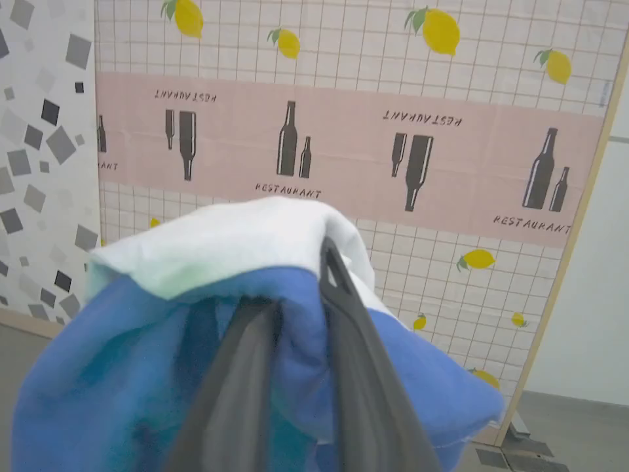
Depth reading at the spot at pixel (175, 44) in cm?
77.2 centimeters
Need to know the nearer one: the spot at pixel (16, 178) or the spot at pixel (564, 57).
the spot at pixel (564, 57)
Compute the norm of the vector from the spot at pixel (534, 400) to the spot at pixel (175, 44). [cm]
157.6 centimeters
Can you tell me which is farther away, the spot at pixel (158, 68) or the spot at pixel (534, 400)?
the spot at pixel (534, 400)
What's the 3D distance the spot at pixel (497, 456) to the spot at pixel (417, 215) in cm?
75.8 centimeters
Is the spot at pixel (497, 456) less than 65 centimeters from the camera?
no
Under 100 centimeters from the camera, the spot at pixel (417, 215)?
yes
